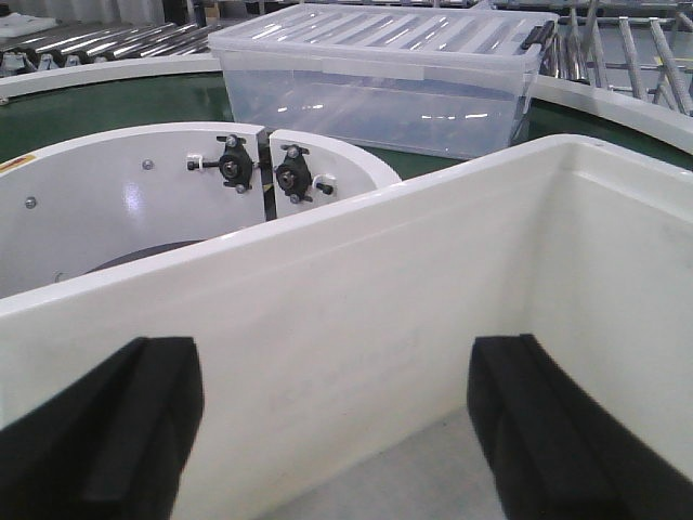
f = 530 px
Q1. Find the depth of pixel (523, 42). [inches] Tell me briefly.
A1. The estimated depth of pixel (523, 42) from the camera is 33.6 in.

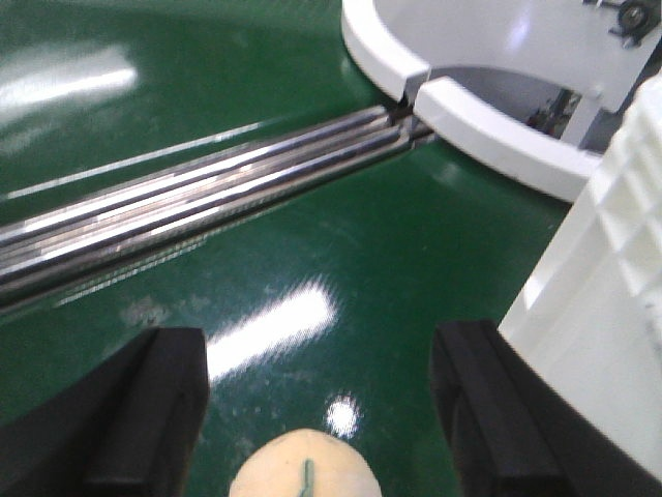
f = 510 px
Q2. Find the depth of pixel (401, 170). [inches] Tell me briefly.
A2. The estimated depth of pixel (401, 170) from the camera is 19.9 in.

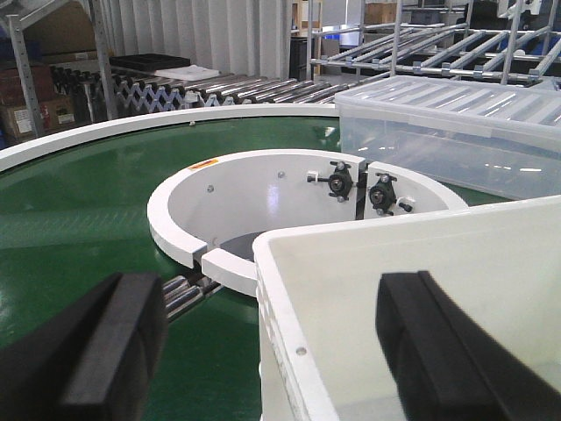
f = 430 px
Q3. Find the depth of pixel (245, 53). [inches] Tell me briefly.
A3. The estimated depth of pixel (245, 53) from the camera is 114.8 in.

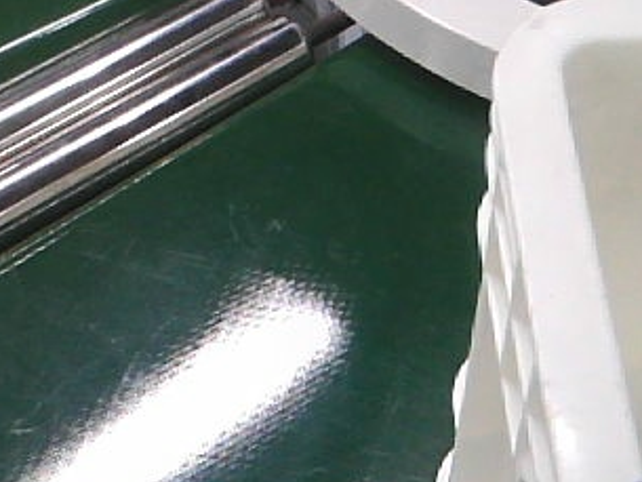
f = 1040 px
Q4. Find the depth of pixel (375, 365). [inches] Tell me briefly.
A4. The estimated depth of pixel (375, 365) from the camera is 16.8 in.

